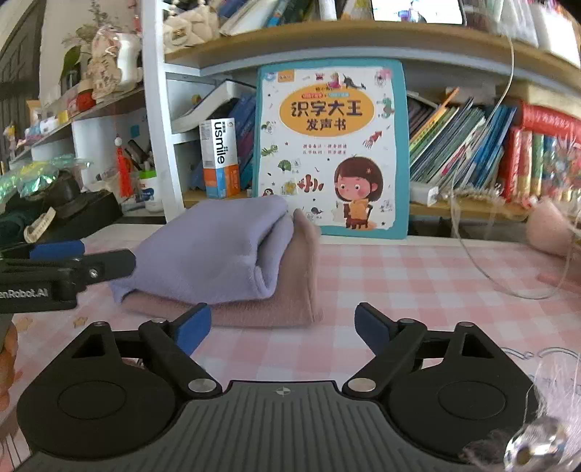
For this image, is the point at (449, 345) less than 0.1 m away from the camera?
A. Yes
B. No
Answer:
A
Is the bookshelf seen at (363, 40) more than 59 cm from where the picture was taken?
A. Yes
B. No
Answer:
B
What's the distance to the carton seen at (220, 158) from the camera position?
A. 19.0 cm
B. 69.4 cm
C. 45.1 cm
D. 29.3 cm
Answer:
C
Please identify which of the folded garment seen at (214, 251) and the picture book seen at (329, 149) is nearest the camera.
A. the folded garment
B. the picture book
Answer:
A
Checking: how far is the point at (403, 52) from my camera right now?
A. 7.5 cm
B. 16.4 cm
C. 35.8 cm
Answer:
C
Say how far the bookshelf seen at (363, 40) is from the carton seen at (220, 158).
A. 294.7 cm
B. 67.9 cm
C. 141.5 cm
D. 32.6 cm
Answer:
D
